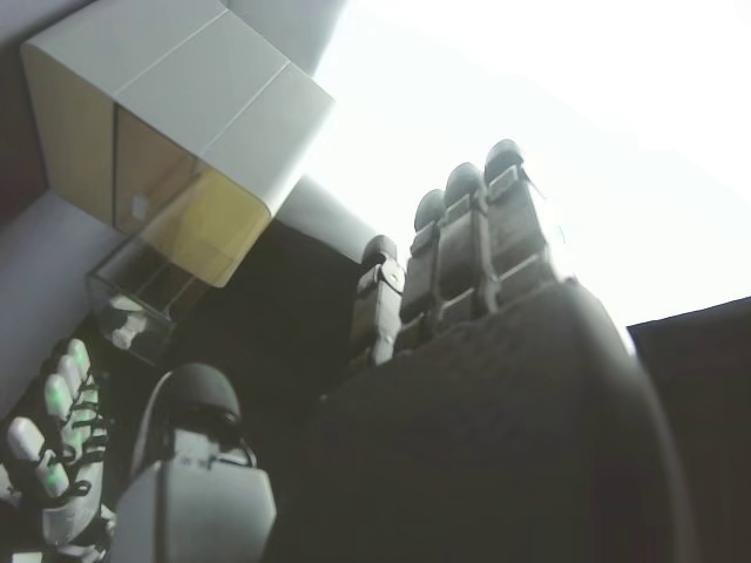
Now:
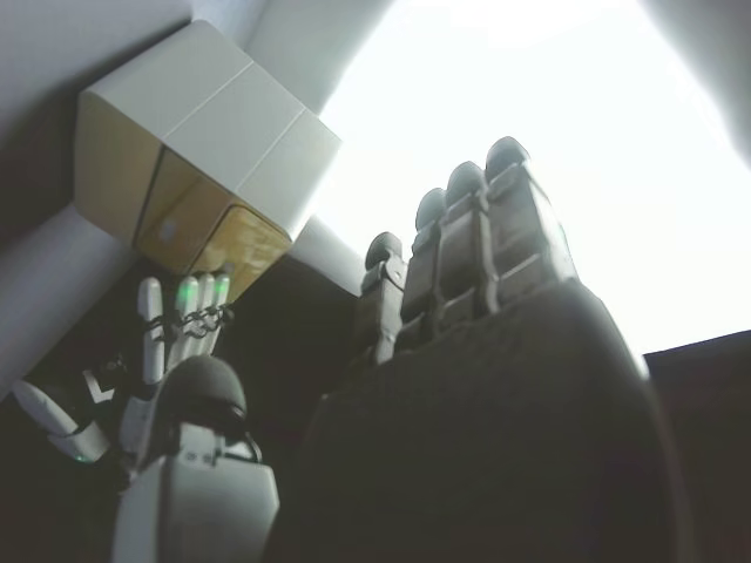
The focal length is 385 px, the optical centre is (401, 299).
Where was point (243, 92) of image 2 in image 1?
[214, 41]
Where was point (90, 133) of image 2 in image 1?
[40, 93]
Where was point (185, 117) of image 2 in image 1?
[144, 71]
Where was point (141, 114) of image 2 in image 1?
[90, 67]
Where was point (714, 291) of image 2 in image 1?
out of view
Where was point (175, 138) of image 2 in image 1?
[129, 95]
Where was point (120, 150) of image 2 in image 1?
[74, 113]
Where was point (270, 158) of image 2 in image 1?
[246, 117]
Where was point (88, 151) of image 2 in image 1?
[43, 116]
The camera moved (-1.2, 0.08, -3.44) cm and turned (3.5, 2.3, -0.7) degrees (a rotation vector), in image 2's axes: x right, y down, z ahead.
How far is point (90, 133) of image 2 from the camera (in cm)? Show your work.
Match in image 1: (40, 93)
Lens distortion: too large to triangulate
Depth by eye ≈ 24.9 cm
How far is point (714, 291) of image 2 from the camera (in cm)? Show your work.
Match in image 1: out of view, so can't triangulate
Depth by eye ≈ 52.9 cm
